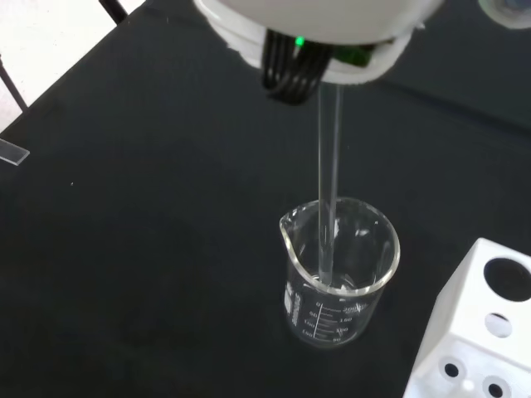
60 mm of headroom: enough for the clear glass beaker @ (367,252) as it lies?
nope
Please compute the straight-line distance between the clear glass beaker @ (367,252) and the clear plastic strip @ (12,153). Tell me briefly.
Somewhere around 340 mm.
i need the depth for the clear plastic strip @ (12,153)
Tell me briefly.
473 mm.
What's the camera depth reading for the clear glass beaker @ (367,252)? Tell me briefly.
Around 339 mm.
